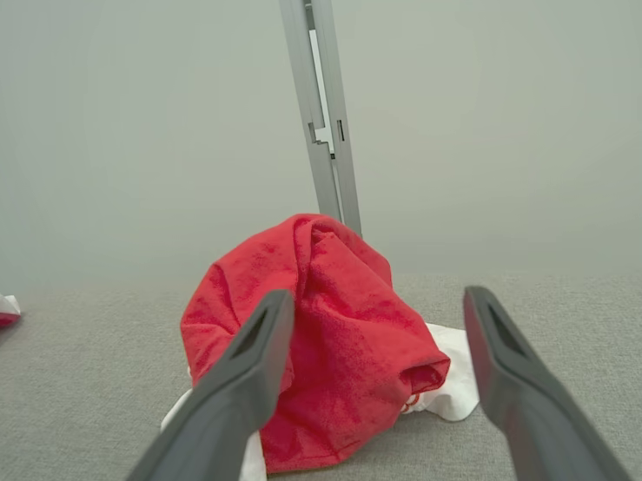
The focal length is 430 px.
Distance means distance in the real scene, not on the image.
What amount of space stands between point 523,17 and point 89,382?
69.6cm

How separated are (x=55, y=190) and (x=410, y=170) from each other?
72.9cm

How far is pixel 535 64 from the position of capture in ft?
2.042

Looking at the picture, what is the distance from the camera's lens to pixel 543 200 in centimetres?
69.1

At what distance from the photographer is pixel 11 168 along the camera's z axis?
0.939 metres

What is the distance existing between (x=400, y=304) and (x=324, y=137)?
0.556 metres

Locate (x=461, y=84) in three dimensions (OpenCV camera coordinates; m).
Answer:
(0.219, -0.242, 0.660)

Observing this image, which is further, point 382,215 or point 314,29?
point 382,215

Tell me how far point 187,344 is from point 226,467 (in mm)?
161

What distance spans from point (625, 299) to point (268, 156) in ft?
1.984

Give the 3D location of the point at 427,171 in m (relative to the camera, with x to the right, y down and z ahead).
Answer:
(0.183, -0.117, 0.724)

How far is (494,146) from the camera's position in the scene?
680 millimetres

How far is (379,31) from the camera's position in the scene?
2.181ft

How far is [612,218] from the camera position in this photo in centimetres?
67.1

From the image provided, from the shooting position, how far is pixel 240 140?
79.1 centimetres

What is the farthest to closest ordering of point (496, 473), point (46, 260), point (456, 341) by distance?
point (46, 260)
point (456, 341)
point (496, 473)

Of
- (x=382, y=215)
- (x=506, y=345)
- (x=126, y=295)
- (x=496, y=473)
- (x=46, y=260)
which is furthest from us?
(x=46, y=260)

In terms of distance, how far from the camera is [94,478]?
26.8 centimetres

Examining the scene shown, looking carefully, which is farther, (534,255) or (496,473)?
(534,255)

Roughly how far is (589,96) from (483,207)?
0.228 m

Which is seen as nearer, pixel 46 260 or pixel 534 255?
pixel 534 255

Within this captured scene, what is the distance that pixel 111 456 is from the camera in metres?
0.282

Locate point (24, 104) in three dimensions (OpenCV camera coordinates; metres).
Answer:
(-0.563, -0.259, 0.872)
